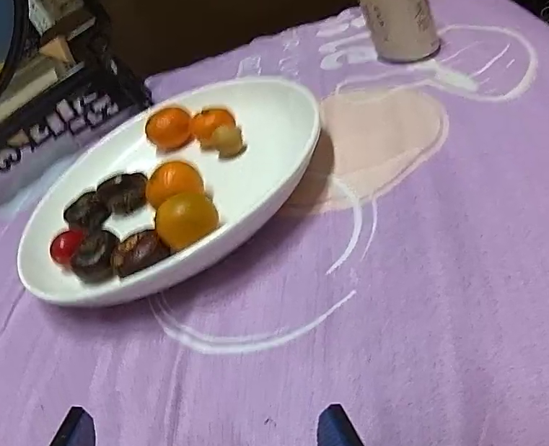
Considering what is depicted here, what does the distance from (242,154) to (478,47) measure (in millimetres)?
243

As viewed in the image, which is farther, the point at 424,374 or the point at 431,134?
the point at 431,134

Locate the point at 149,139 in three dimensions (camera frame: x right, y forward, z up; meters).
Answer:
(-0.110, 0.387, 0.078)

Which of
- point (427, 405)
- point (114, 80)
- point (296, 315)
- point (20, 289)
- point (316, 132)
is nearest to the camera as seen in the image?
point (427, 405)

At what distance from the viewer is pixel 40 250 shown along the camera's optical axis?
0.32 m

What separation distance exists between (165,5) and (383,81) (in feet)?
2.95

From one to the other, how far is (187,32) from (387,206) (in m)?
1.02

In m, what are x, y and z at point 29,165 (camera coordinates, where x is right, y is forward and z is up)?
(-0.309, 0.506, 0.085)

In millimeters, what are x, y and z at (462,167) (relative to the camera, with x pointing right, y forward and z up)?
(114, 253, 37)

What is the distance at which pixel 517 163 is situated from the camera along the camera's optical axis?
23.7 cm

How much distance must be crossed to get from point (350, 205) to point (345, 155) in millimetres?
54

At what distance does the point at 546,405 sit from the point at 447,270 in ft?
0.27

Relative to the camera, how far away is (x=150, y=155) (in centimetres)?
40.7

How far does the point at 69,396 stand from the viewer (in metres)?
0.23

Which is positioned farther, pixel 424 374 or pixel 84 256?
pixel 84 256

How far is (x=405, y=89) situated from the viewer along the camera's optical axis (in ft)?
1.14

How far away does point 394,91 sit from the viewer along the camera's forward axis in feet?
1.15

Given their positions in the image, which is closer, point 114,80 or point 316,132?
point 316,132

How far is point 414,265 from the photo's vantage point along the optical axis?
21.3cm

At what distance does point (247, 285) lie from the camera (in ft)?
0.81

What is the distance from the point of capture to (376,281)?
8.49 inches

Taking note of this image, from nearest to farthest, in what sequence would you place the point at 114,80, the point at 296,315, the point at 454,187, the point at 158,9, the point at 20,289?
the point at 296,315 < the point at 454,187 < the point at 20,289 < the point at 114,80 < the point at 158,9

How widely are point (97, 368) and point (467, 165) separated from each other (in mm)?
254
